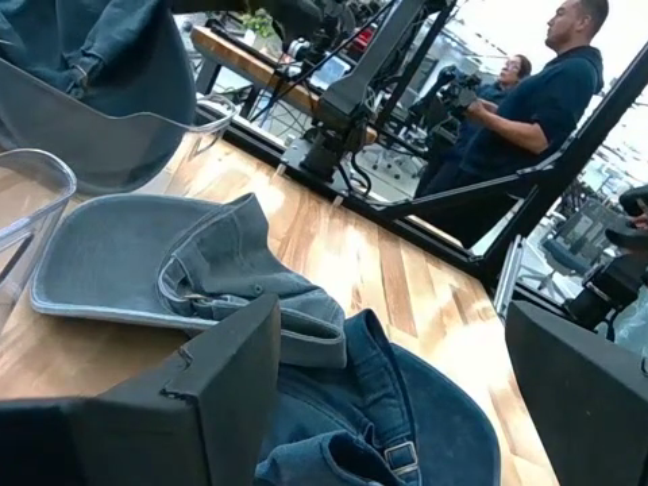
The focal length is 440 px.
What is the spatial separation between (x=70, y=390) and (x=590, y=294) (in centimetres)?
90.2

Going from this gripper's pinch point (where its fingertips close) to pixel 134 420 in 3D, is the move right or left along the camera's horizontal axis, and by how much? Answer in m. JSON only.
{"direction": "left", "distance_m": 0.042}

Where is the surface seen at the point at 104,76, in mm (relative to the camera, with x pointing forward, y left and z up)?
(441, 208, 160)

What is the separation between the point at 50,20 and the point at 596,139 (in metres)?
0.750

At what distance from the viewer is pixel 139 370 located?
0.955 ft

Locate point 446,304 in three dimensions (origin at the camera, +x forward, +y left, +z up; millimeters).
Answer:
(625, -179, -90)

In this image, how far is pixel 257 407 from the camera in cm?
8.7

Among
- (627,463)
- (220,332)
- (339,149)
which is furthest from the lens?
(339,149)

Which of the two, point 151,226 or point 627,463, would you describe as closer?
point 627,463

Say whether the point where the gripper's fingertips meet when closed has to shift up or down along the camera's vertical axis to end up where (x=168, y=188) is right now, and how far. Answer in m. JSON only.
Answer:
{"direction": "up", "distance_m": 0.082}

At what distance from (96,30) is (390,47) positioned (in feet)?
1.327

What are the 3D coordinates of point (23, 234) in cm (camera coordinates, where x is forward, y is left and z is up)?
(19.3, 12.3, 0.4)

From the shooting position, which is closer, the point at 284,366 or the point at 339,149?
the point at 284,366

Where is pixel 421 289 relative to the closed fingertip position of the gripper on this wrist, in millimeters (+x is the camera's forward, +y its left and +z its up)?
(519, -122, -48)

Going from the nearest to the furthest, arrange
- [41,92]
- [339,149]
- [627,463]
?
[627,463] < [41,92] < [339,149]

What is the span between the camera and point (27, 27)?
1.355ft

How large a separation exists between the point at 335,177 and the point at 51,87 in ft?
1.556

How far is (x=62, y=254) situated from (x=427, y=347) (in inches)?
14.32

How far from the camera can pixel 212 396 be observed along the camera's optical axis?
0.066m

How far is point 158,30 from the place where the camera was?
45.8cm

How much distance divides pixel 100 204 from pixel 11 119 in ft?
0.352

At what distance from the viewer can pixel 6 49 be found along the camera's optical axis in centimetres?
37.6

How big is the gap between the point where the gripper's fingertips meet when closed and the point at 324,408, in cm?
22.1

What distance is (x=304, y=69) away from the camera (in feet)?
5.970

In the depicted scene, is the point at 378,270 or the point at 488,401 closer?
the point at 488,401

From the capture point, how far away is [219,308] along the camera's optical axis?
0.329 metres

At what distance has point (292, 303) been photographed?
0.340 metres
